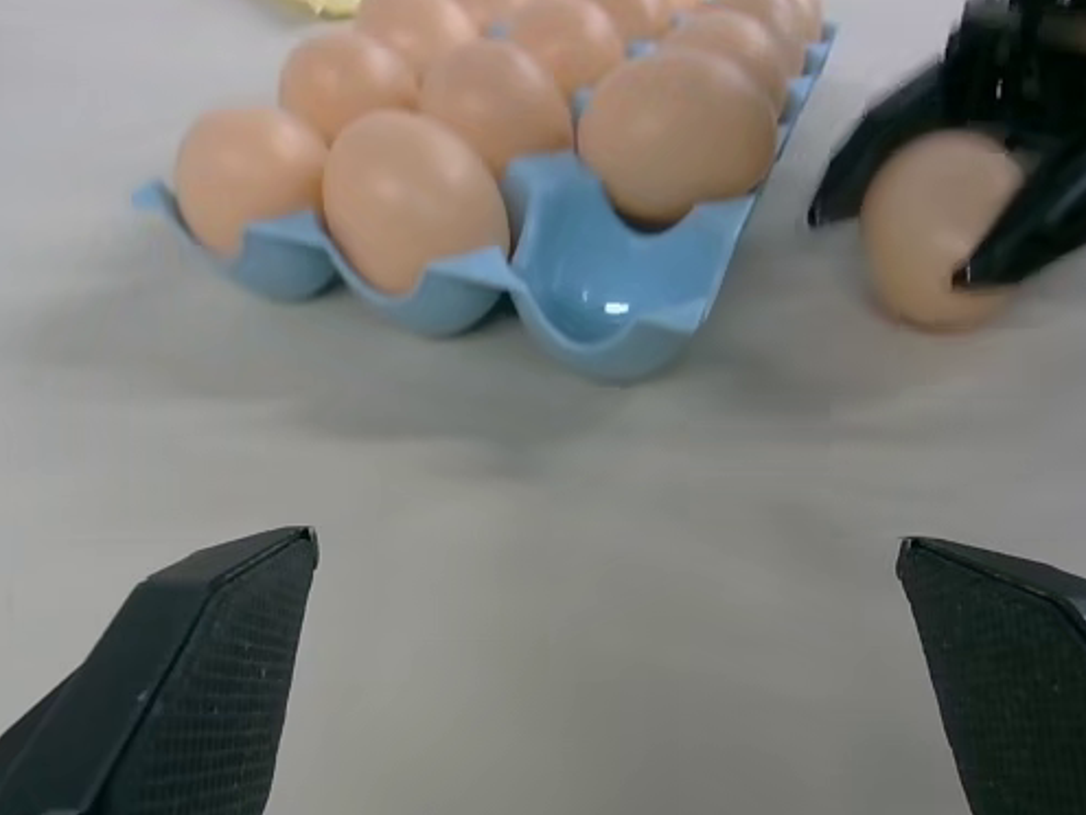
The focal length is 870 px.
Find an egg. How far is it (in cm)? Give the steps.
Pixel: (410, 196)
Edges: (327, 228), (485, 164)
Size in pixels = √((485 - 327)² + (228 - 164)²) = 170 px
Physical size ≈ 4.0 cm
Distance = focal length × physical size / size in pixels = 870 × 4.0 / 170 = 20.5 cm
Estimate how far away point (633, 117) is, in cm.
21.0
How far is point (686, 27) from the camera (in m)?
0.236
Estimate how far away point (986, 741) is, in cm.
8.3
